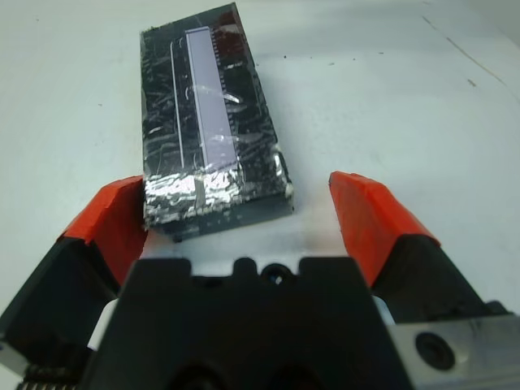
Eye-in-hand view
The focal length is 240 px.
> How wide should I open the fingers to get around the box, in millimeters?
57 millimeters
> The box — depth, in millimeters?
97 millimeters
